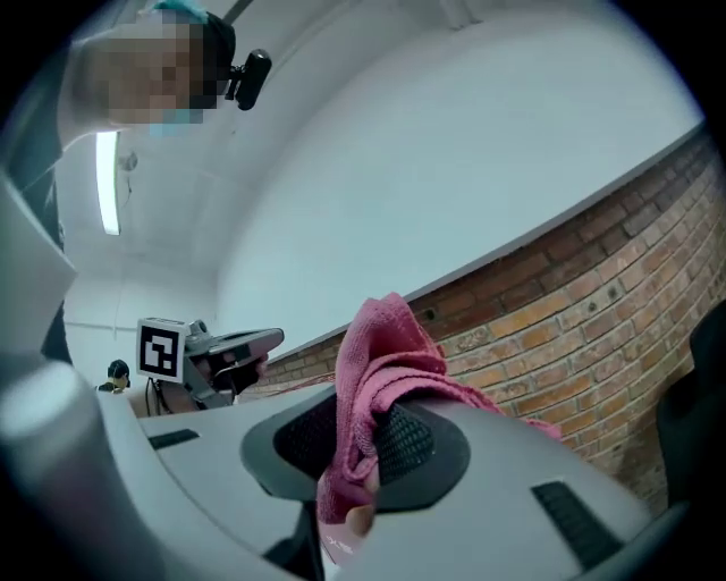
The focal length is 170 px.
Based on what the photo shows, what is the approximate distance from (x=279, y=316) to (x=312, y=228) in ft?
1.49

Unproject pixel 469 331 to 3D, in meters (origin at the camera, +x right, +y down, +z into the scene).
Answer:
(0.309, 0.108, 0.440)

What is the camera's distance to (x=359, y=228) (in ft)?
1.78

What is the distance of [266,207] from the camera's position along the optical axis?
1.11 m

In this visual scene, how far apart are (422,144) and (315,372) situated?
103.8 cm

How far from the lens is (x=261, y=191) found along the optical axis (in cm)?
128.0

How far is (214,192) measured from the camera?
3.875 ft

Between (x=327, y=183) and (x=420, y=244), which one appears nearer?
(x=420, y=244)

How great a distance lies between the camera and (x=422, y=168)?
422 mm

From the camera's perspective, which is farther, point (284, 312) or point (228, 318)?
point (228, 318)

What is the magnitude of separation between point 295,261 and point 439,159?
26.92 inches

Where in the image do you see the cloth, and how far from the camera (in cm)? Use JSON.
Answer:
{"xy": [380, 363], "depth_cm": 9.4}

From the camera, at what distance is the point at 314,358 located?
2.683 ft

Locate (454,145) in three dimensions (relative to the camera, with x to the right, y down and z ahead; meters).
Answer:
(0.266, -0.426, 0.364)

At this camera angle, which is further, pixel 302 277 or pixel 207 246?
pixel 207 246

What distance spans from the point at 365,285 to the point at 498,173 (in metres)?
0.47

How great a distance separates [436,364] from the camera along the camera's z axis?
97 mm

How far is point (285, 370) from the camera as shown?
3.220 feet
